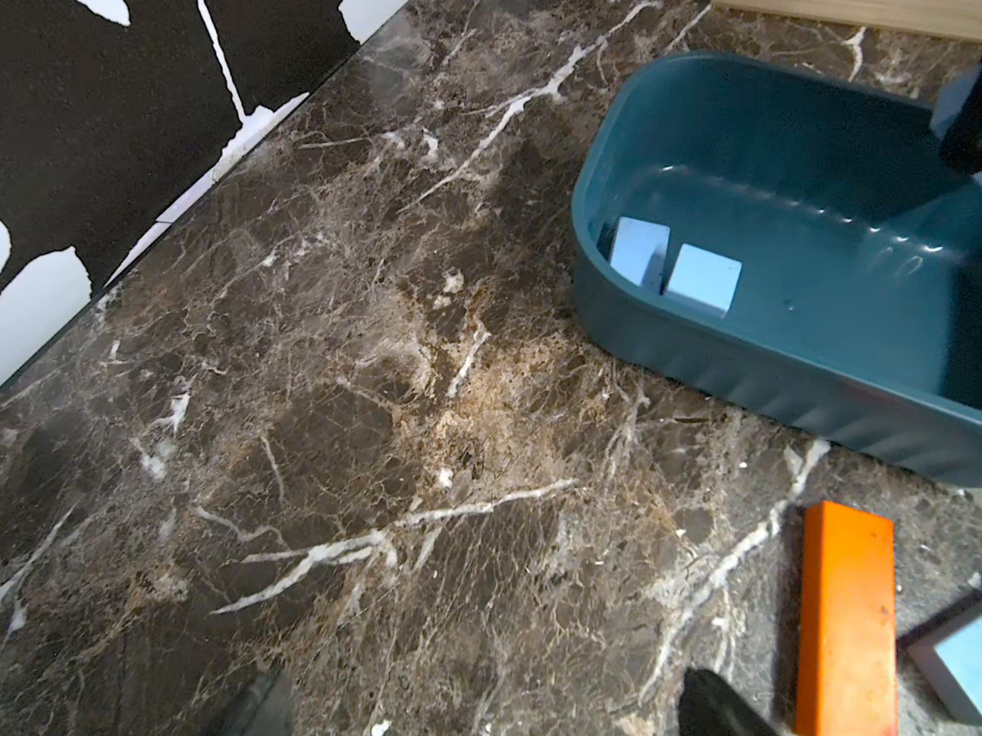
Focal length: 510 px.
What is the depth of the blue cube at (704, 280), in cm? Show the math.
True size ~ 3.1 cm
Endpoints: (672, 270), (735, 291)
Apparent size = sqrt((735 - 672)**2 + (291 - 270)**2) = 66 px
Depth = focal length * true size / apparent size = 510 * 3.1 / 66 = 24.0 cm
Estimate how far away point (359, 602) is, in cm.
22.2
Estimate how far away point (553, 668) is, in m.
0.210
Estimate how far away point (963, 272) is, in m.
0.284
